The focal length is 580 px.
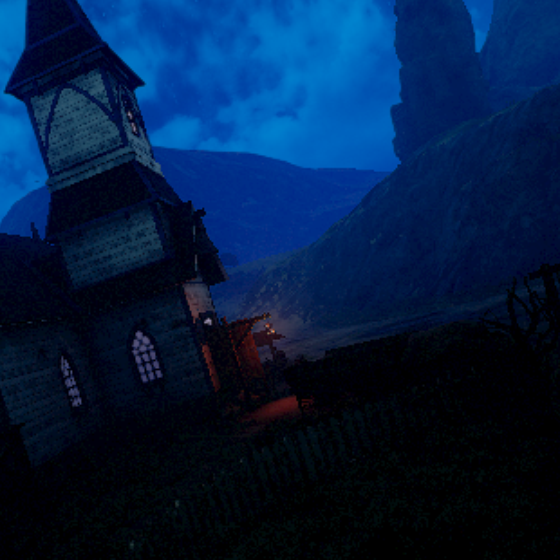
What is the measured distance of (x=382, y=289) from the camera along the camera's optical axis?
54.2 m

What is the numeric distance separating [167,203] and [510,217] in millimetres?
29662

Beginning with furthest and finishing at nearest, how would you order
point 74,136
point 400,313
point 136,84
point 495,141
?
point 495,141
point 400,313
point 136,84
point 74,136

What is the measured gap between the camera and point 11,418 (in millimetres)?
14196

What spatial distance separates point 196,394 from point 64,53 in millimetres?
12872

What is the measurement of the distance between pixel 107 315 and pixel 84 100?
7.67m

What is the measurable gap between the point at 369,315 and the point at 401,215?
13.9 m

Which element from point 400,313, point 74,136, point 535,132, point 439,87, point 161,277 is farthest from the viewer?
point 439,87

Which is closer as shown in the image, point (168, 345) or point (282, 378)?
point (168, 345)

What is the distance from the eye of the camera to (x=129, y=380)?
65.0 feet

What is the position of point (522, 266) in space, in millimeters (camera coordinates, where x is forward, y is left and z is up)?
(39629, -15070, 621)

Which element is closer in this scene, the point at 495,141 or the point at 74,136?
the point at 74,136

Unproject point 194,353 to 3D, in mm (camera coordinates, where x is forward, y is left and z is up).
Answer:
(19579, 3008, -2547)

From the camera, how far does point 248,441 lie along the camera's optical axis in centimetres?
1450

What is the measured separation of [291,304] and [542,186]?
27638mm

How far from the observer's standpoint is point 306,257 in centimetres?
7158

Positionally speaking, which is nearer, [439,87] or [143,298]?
[143,298]

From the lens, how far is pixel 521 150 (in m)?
46.1

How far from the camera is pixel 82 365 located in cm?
1908

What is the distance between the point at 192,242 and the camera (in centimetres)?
1998

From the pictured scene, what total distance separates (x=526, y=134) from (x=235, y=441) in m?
41.9

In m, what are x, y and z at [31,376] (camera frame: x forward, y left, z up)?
(15.79, 7.24, -2.80)

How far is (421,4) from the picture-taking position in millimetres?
76222
